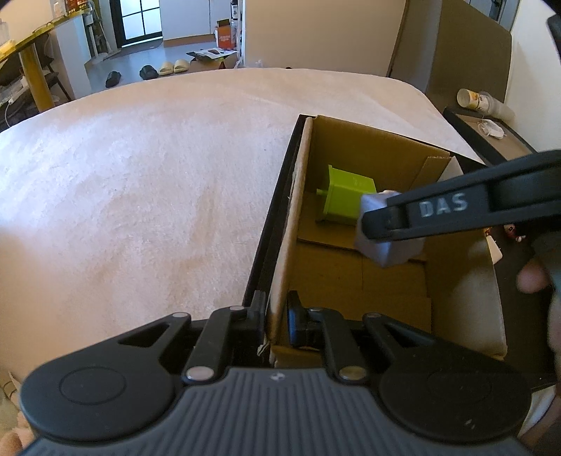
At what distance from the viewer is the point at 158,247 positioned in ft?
0.799

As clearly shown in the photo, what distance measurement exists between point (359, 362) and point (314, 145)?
0.206 meters

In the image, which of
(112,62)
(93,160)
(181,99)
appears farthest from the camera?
(112,62)

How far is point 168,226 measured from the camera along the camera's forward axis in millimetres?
259

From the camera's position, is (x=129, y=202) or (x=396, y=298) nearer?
(x=396, y=298)

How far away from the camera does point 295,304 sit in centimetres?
11.4

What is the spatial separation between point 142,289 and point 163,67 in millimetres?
1923

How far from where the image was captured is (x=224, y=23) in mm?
1501

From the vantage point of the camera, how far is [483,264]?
145 millimetres

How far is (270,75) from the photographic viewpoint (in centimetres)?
49.5

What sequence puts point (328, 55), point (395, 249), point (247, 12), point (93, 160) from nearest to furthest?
point (395, 249)
point (93, 160)
point (247, 12)
point (328, 55)

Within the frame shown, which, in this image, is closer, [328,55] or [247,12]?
[247,12]

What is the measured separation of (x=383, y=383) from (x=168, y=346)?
0.061m

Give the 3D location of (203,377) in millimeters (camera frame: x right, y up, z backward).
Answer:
(-18, -36, -56)

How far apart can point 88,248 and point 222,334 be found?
9.83 inches

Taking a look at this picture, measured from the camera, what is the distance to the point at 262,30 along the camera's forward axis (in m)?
1.106

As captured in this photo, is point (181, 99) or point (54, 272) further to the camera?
point (181, 99)

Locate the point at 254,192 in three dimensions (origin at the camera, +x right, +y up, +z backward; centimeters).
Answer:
(-2.6, 4.8, -29.5)

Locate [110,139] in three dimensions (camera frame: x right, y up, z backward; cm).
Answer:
(-28.3, 16.3, -35.8)

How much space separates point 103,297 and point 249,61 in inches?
58.62

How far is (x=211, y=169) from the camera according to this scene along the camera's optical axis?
315 mm

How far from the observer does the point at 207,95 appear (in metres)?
0.434

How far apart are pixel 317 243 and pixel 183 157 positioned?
0.218 m
